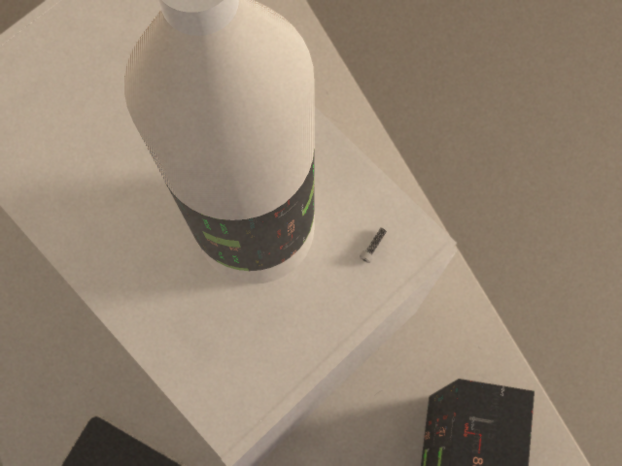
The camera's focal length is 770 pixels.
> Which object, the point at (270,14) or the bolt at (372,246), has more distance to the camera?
bolt at (372,246)
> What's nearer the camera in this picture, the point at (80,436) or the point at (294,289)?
point at (294,289)
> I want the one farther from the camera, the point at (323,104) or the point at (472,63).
point at (472,63)
